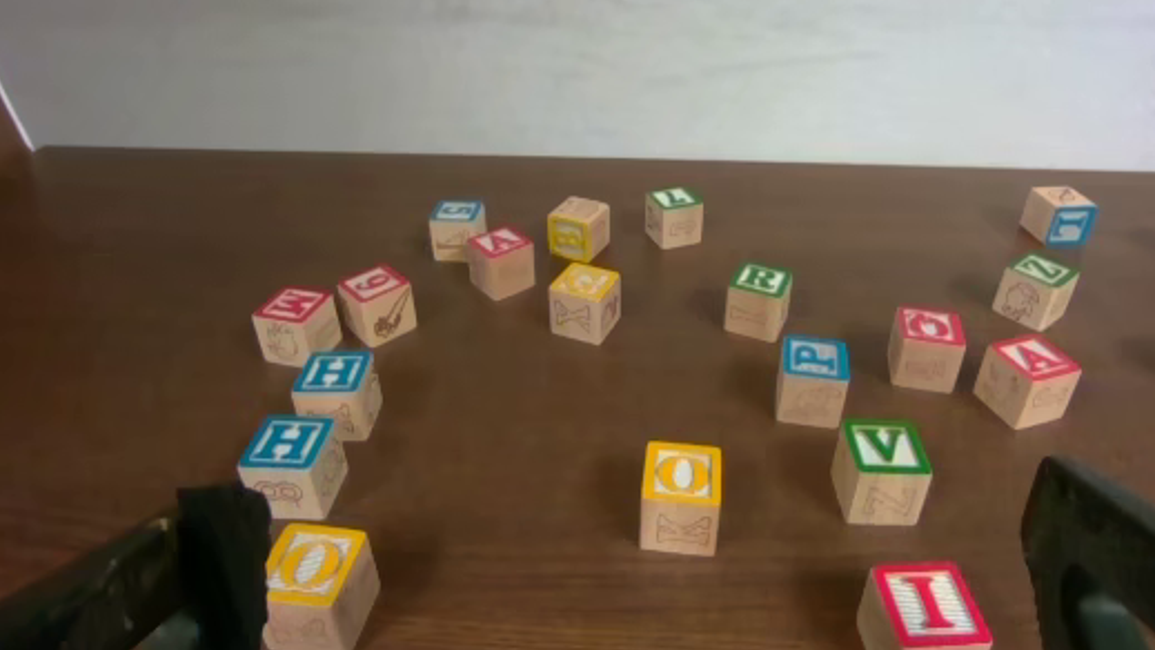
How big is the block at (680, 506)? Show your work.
Real size ~ 4.1 cm
Opposite edges: (676, 550), (686, 446)
Apparent size = sqrt((686 - 676)**2 + (550 - 446)**2) = 104 px
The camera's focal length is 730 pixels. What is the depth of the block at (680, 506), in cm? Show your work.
Distance from the camera = focal length * real size / apparent size = 730 * 4.1 / 104 = 28.8 cm
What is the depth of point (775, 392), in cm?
37.1
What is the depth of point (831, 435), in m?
0.346
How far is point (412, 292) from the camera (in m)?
0.451
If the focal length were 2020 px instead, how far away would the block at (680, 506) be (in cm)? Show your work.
Distance from the camera = focal length * real size / apparent size = 2020 * 4.1 / 104 = 79.6 cm
